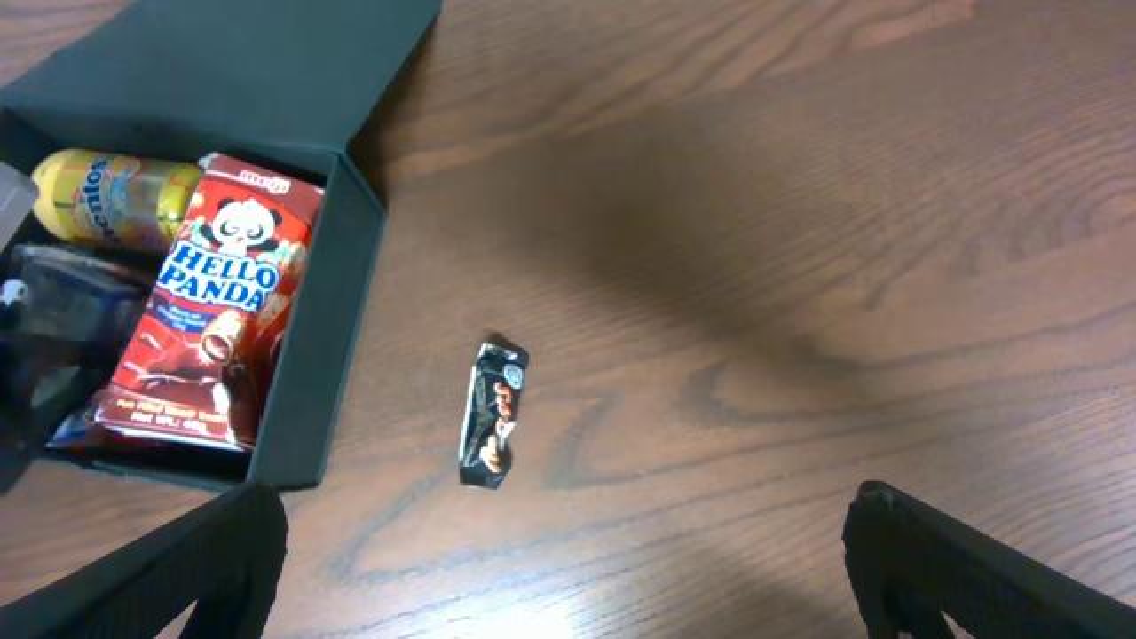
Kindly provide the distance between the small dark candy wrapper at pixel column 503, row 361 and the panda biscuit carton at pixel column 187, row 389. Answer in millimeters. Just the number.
162
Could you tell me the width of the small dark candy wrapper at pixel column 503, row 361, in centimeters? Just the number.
3.1
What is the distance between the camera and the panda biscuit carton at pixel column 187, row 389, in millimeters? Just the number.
257
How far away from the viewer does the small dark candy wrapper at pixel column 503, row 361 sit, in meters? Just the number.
0.349
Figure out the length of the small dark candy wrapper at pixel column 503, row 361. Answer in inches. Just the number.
3.2
